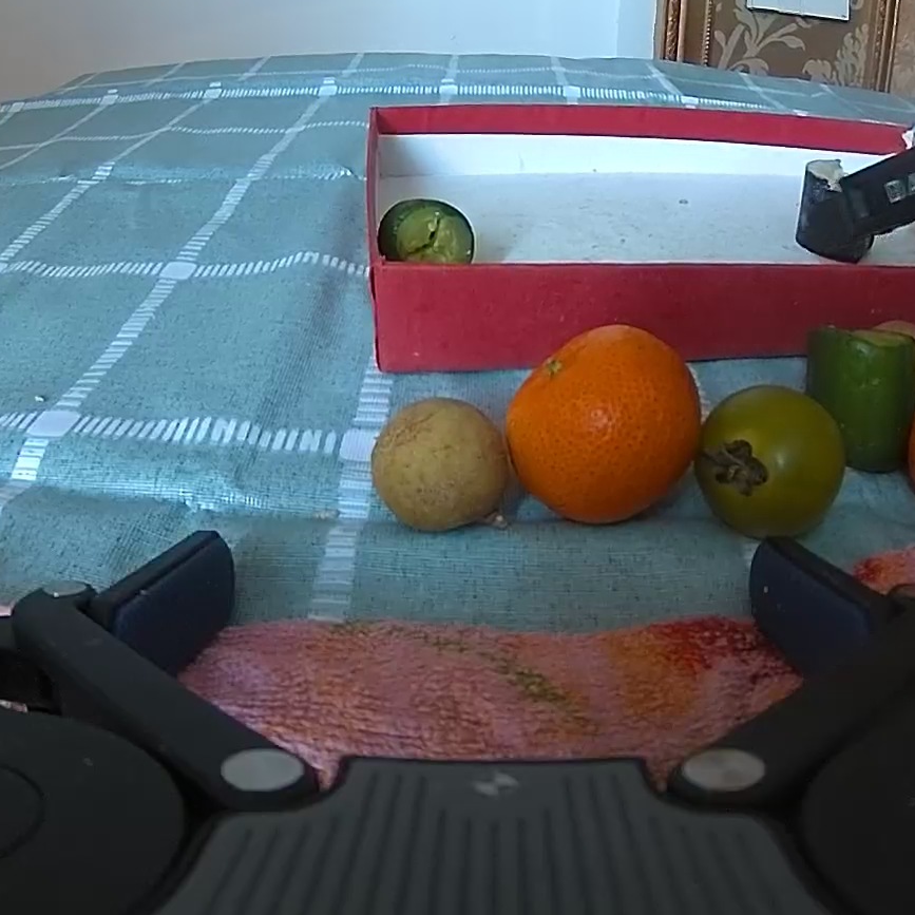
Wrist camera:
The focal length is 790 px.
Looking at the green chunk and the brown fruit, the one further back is the green chunk.
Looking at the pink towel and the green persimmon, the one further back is the green persimmon.
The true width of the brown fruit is 29 mm.
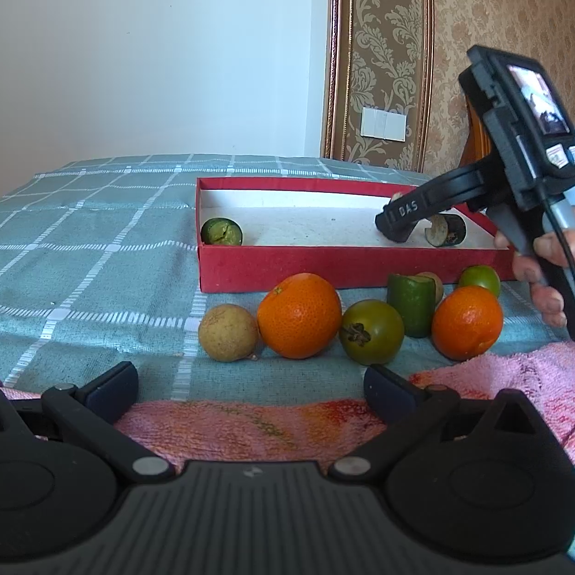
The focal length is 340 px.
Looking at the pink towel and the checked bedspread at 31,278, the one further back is the checked bedspread.
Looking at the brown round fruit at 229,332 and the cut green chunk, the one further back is the cut green chunk.
